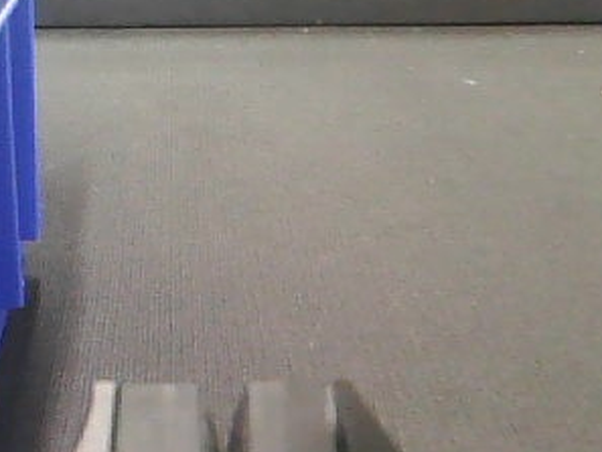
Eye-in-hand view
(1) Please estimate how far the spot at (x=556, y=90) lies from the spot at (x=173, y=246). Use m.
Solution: Around 0.385 m, point to point.
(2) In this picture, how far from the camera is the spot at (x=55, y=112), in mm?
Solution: 703 mm or so.
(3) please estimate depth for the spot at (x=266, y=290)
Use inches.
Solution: 18.6 in.
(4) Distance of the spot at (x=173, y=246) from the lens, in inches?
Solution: I'd estimate 20.2 in.
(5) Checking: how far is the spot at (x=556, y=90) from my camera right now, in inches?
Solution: It's roughly 30.5 in from the lens.
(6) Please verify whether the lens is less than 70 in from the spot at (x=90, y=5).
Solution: Yes.
